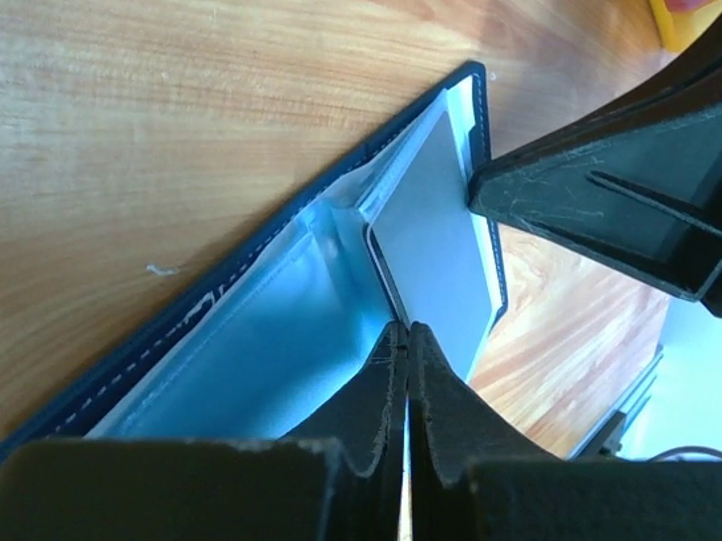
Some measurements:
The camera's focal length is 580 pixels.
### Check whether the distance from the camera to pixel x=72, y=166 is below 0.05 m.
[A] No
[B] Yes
A

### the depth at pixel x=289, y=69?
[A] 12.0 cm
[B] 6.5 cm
A

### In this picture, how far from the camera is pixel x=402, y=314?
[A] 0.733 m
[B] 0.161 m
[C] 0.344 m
B

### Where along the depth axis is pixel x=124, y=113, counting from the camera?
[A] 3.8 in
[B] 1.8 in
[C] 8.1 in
A

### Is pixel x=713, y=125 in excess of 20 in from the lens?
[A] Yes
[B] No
B

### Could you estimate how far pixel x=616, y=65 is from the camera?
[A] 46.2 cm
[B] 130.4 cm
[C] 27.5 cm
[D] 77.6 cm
C

